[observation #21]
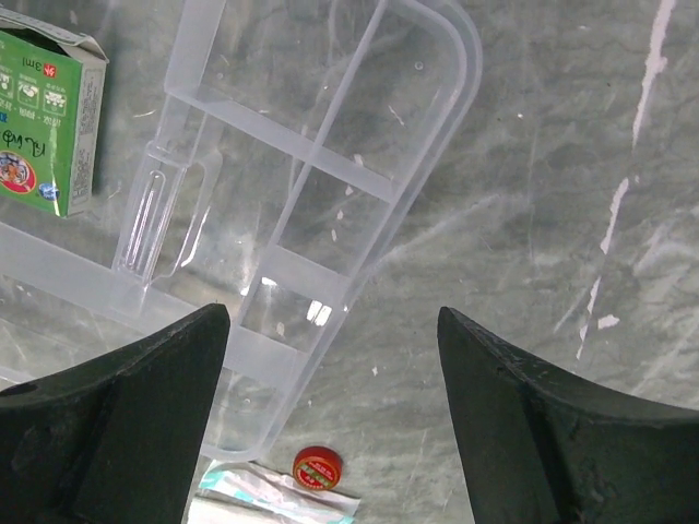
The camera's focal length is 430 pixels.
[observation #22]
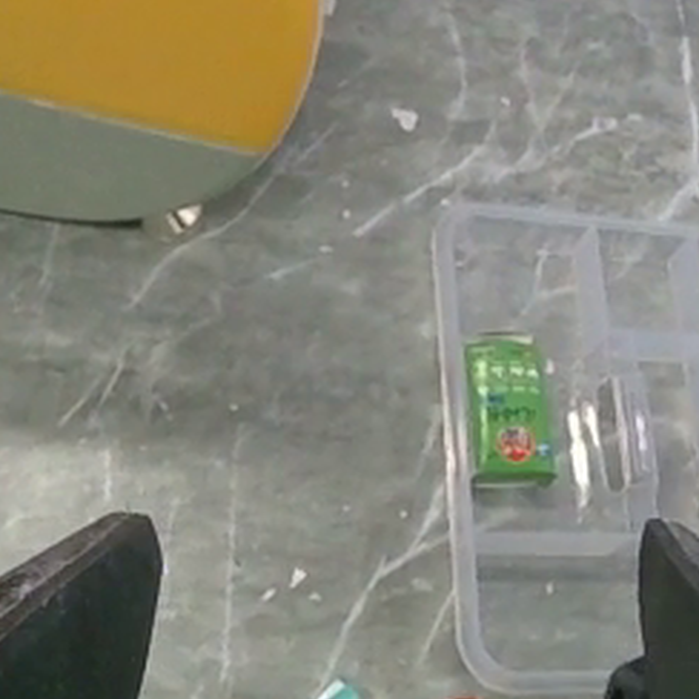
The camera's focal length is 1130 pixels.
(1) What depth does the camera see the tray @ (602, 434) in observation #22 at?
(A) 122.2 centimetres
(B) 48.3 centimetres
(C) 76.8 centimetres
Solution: (B)
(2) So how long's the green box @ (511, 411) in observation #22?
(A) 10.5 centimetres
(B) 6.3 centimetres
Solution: (B)
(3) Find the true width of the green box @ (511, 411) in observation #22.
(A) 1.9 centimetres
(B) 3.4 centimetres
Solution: (B)
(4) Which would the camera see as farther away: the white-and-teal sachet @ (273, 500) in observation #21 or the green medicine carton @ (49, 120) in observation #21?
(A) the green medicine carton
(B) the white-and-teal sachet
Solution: (B)
